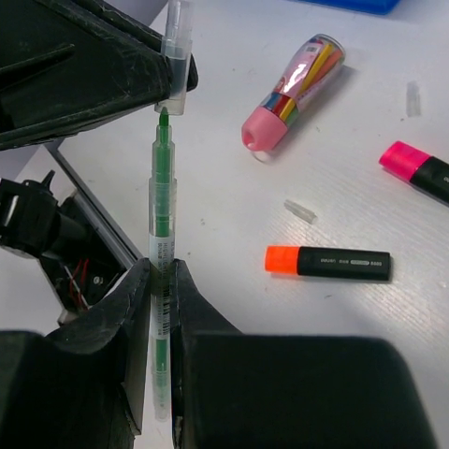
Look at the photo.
Input: Width of the pink tube near (295, 89) please. Give it in centimeters. Roughly is fine. Just the number.
Output: 4
Input: Which has the larger distance to the camera, the pink-ended marker near (428, 173) or the thin green pen near (164, 201)?
Output: pink-ended marker
Input: Give an estimate of the distance between the cap near (177, 56) and the pink-ended marker near (428, 173). Give it in centimeters. Roughly is fine. Just the number.
Output: 27
Input: How long is the pink tube near (295, 89), as best you can tell, in centimeters? Roughly is fine. Just the number.
Output: 14
Input: Can you tell me which is farther away, the pink tube near (295, 89) or the cap near (177, 56)?
Output: pink tube
